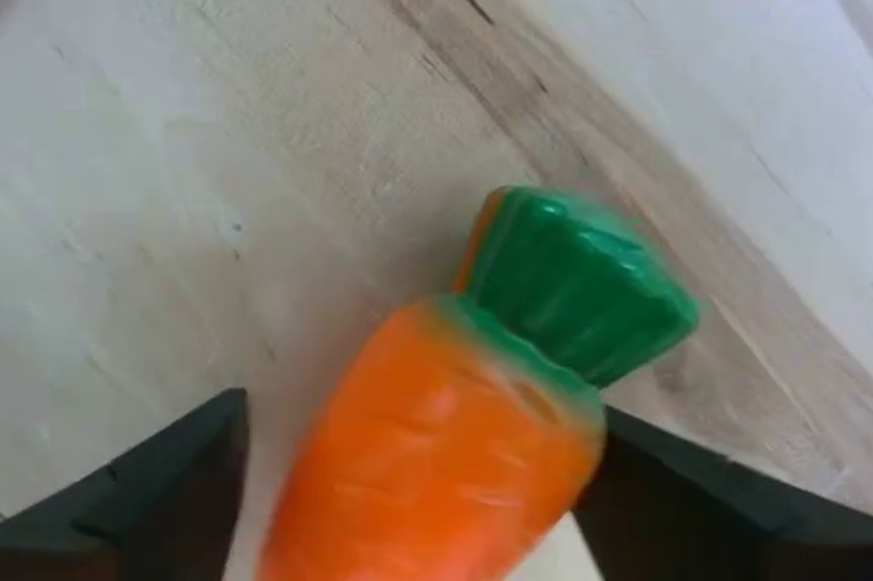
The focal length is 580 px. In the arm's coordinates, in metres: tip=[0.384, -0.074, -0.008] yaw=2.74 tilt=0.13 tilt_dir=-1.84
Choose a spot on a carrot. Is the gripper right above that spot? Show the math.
Carrot: at (444, 444)
Going straight down, the gripper lands at: (416, 413)
Error right in the image ≈ 0.001 m
Error up in the image ≈ 0.011 m (as if seen from straight overhead; perspective puts the point's pixel below the landing spot)
Image right, in the arm's axes = (cos(yaw), sin(yaw)) = (cos(2.74), sin(2.74)) = (-0.920, 0.391)
Image up, in the arm's axes = (-sin(yaw), cos(yaw)) = (-0.391, -0.920)
Move = error right × image right + error up × image up = 0.001 × (-0.920, 0.391) + 0.011 × (-0.391, -0.920) = (-0.005, -0.010) m
New position = tip + move = (0.384, -0.074) + (-0.005, -0.010) = (0.379, -0.084) m
Distance to move = √((-0.005)² + (-0.010)²) = 0.011 m
Lined up (within 0.02 m)? 0.011 < 0.02, so yes
